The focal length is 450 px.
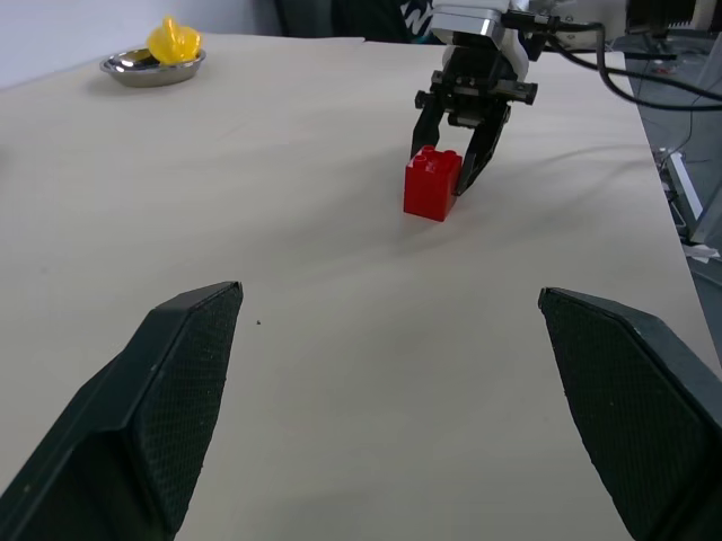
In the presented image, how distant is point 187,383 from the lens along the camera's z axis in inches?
2.80

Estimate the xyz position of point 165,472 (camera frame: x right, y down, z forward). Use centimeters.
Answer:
(-2.9, 2.9, 6.4)

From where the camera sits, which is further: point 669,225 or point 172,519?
point 669,225

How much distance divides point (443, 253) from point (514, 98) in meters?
0.13

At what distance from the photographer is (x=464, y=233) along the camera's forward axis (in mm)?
314

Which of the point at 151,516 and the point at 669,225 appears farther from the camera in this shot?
the point at 669,225

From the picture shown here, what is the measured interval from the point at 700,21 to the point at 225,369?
1.188 ft

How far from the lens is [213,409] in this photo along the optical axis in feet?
0.28

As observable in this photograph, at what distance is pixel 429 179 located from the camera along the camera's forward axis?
309 millimetres

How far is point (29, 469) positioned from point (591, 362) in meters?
0.09

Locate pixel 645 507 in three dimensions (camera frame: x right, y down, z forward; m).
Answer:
(0.043, 0.036, 0.067)

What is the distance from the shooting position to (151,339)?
68 mm

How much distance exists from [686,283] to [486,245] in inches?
4.76

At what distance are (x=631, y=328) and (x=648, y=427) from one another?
0.051ft

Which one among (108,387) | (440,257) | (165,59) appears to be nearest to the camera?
(108,387)

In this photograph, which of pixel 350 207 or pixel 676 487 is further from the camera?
pixel 350 207

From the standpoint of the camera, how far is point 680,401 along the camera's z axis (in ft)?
0.20

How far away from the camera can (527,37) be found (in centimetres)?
30.4

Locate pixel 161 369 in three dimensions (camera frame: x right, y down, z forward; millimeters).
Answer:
(-29, 14, 64)

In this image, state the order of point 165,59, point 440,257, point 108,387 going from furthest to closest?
point 165,59, point 440,257, point 108,387

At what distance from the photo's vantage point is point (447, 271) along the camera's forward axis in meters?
0.28

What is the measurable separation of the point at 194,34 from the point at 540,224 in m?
0.56

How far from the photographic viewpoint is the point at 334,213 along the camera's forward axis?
1.123ft
